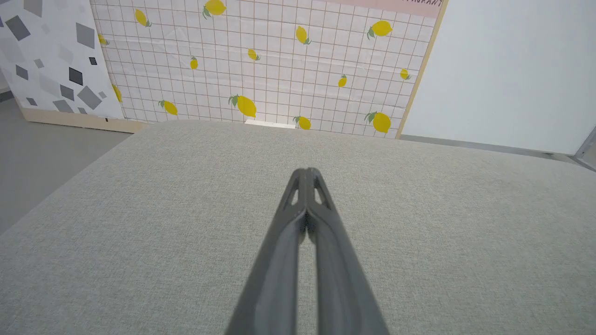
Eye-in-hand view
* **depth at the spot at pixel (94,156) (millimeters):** 901
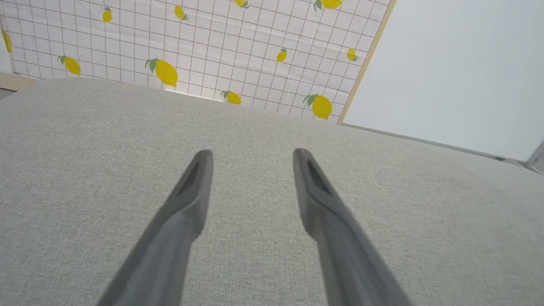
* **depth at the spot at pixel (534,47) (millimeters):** 1110
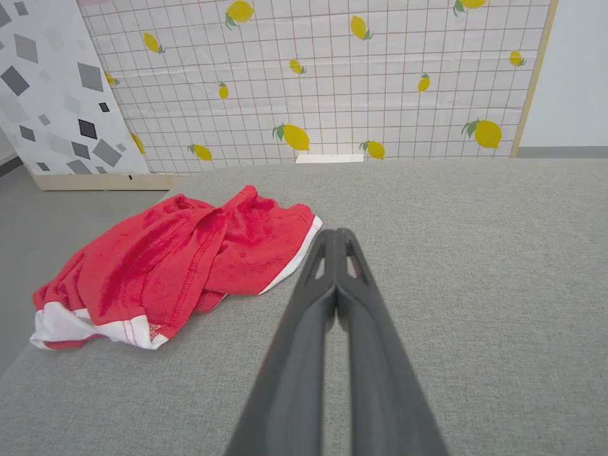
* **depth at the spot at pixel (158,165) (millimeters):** 1139
